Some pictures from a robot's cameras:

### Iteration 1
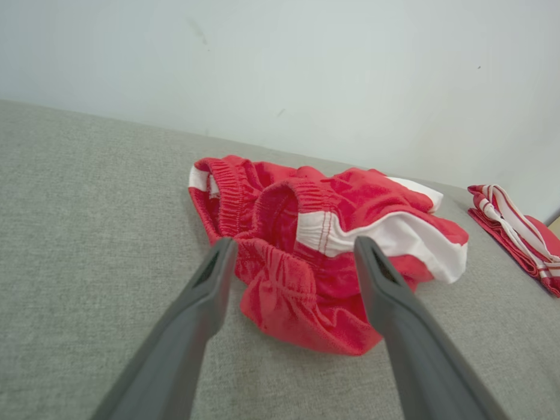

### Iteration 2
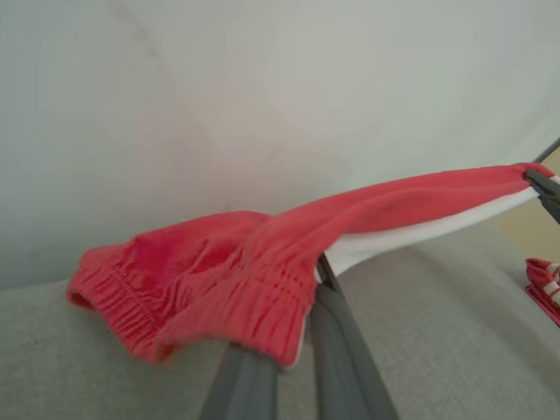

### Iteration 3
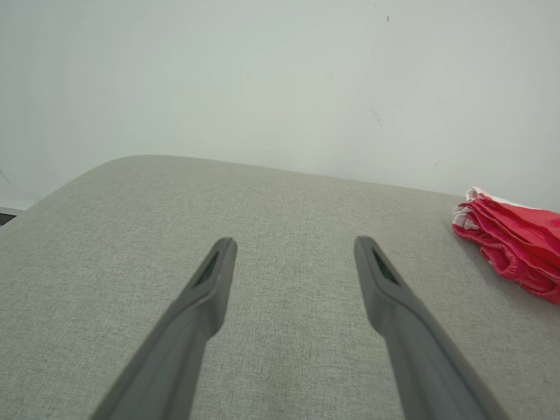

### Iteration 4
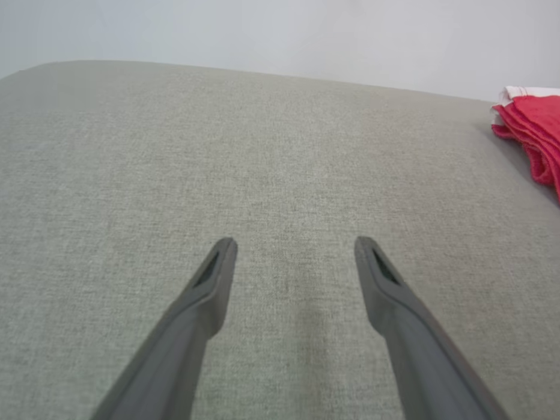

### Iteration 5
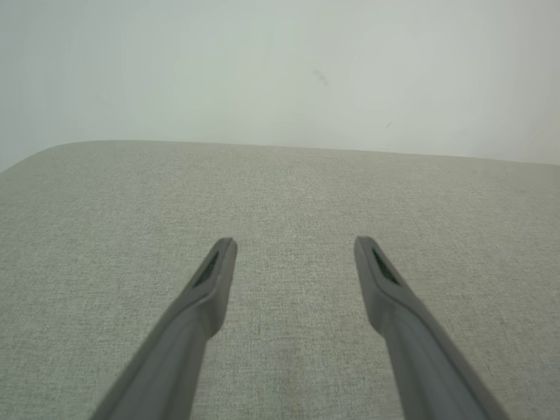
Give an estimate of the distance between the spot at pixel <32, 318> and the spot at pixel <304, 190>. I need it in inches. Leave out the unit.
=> 9.8
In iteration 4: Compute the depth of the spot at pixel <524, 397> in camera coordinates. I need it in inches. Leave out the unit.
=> 4.8
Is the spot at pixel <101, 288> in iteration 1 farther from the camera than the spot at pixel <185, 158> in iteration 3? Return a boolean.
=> False
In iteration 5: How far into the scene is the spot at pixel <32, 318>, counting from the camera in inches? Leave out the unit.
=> 7.2
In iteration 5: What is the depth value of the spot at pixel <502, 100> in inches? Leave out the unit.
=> 24.8
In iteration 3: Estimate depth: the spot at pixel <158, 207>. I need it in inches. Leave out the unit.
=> 13.2
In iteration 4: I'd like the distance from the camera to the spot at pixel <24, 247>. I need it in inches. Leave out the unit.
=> 6.0
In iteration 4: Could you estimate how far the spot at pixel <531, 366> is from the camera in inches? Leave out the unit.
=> 5.2
